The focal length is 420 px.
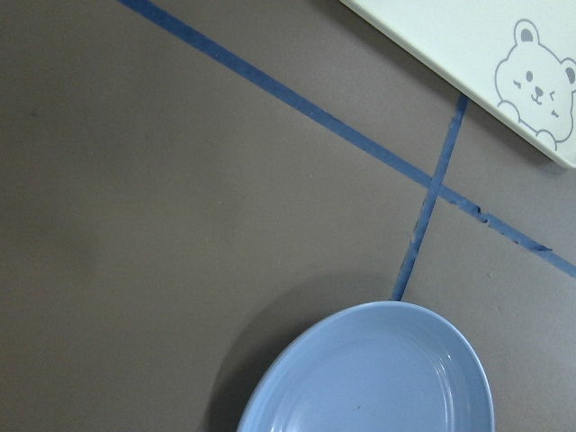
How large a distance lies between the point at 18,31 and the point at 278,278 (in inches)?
7.75

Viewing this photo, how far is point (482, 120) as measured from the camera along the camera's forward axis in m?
0.336

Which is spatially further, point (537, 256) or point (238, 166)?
point (537, 256)

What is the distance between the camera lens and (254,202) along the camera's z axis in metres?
0.261

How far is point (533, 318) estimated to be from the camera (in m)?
0.362

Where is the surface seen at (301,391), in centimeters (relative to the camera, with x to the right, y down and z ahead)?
(0.8, 11.0, 26.5)

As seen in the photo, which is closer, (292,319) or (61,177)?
(61,177)

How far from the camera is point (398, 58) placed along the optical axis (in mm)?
303

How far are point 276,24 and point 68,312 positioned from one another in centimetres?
21.0

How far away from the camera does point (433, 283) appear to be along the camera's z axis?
0.317 metres

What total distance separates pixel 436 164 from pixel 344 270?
4.38 inches

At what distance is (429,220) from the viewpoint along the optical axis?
0.316 metres

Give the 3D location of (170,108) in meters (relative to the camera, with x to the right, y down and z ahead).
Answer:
(-0.068, -0.063, 0.241)

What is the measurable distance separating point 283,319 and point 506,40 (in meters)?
0.287

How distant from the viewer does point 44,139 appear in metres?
0.217

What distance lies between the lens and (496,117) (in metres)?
0.335

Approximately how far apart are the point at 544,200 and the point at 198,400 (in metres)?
0.327

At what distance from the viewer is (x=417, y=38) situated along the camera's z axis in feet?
0.994

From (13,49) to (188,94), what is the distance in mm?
89

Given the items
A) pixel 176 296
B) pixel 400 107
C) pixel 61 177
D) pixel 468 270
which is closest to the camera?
pixel 61 177

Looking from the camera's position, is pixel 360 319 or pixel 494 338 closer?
pixel 360 319

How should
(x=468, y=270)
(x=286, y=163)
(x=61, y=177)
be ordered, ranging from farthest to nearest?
1. (x=468, y=270)
2. (x=286, y=163)
3. (x=61, y=177)

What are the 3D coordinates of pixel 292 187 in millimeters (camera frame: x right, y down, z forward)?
(3, -20, 271)
